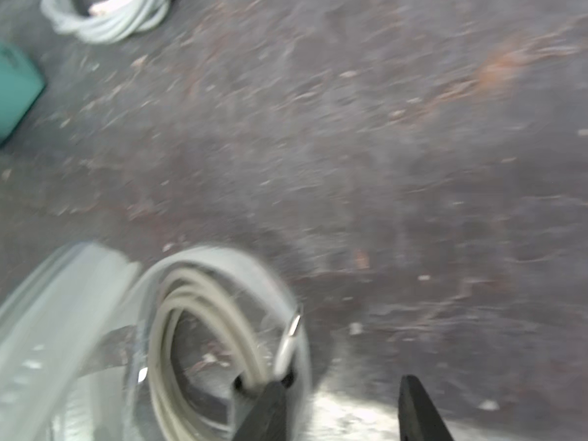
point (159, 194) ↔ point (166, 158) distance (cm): 1.5
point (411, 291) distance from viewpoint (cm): 12.0
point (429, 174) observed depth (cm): 11.8
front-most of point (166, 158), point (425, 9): point (425, 9)
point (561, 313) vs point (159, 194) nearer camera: point (561, 313)
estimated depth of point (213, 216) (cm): 14.8
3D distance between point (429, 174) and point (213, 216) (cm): 9.1
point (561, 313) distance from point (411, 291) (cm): 5.1
